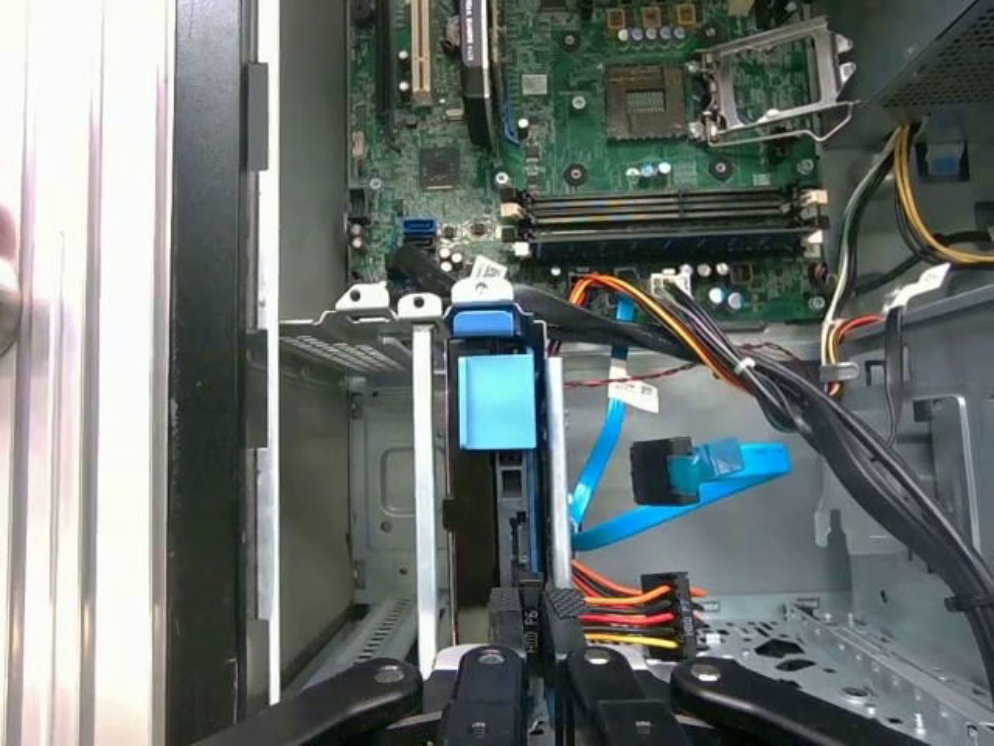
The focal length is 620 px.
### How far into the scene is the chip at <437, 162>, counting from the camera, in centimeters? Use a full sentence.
Measured from the camera, the chip at <437, 162> is 32.3cm away.

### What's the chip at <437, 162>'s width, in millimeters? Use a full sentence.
The estimated width of the chip at <437, 162> is 20mm.

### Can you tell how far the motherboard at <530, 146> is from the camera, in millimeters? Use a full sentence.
From the viewpoint of this photo, the motherboard at <530, 146> is 321mm away.

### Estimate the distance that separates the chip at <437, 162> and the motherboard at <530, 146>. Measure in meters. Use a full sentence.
The chip at <437, 162> and the motherboard at <530, 146> sit about 0.049m from each other.

